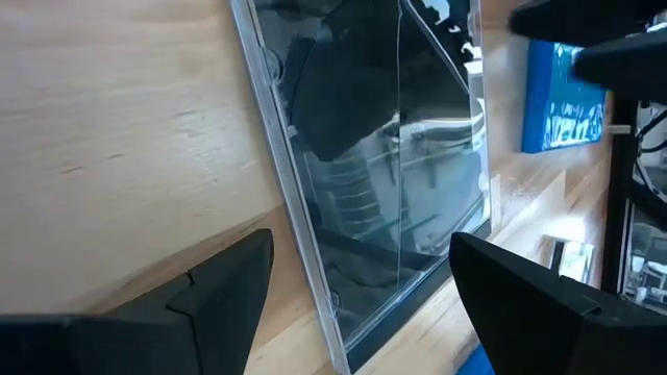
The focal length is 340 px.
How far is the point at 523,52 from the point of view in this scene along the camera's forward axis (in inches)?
8.75

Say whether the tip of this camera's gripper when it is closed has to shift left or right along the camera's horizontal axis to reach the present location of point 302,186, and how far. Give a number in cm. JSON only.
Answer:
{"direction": "left", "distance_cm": 2.1}

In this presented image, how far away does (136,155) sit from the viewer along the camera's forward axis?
8.2 centimetres

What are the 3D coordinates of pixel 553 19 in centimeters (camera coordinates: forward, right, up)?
(18.0, 11.8, 9.3)

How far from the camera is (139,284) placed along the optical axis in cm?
8.7

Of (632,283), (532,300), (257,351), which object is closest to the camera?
(532,300)

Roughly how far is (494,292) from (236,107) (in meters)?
0.09

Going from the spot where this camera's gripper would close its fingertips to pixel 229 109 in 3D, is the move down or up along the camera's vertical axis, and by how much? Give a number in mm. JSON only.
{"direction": "up", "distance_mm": 42}

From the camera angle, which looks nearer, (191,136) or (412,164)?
(191,136)

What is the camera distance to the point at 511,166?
0.773 feet

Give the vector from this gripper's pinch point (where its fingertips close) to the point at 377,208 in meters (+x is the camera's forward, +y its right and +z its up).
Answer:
(0.034, 0.008, 0.011)

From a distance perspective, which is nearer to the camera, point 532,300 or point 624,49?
point 532,300

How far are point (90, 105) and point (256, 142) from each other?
0.139 ft

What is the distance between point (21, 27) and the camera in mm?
66

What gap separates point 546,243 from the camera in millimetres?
318

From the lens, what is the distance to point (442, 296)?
0.638ft

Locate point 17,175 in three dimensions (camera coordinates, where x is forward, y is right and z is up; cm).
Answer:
(6.8, -6.5, 0.3)

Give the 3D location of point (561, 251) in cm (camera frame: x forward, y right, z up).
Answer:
(34.0, 23.0, -6.2)

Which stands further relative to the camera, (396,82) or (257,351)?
(396,82)

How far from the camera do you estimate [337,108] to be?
121 mm

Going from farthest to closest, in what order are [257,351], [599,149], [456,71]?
[599,149] → [456,71] → [257,351]

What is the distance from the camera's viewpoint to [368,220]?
14.0 centimetres

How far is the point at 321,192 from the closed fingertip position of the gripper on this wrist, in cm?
2.6

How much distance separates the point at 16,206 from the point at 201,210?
0.04 metres

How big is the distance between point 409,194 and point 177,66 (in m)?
0.11

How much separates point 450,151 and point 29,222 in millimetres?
169

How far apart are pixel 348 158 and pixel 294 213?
31 millimetres
